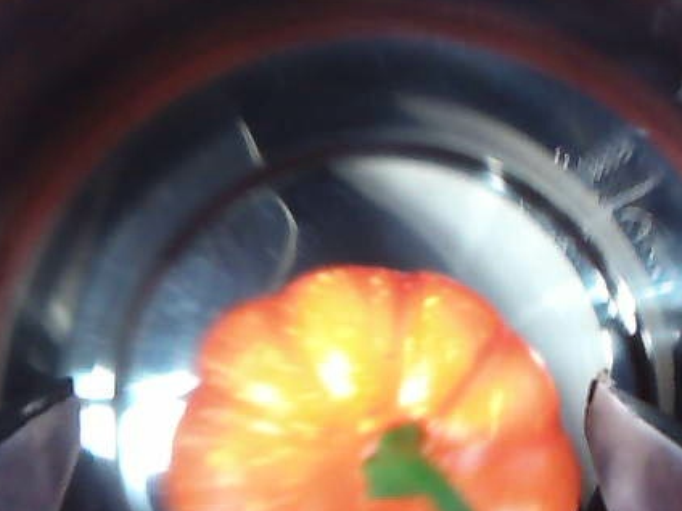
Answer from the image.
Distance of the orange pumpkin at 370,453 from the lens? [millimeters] Approximately 112 millimeters.
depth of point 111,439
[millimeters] That's 175 millimeters.
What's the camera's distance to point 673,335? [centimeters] It's 17.8 centimeters away.
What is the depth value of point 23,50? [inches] I'd say 5.3 inches.
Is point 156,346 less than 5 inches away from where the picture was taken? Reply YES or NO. NO.
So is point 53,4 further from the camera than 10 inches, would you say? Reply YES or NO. NO.
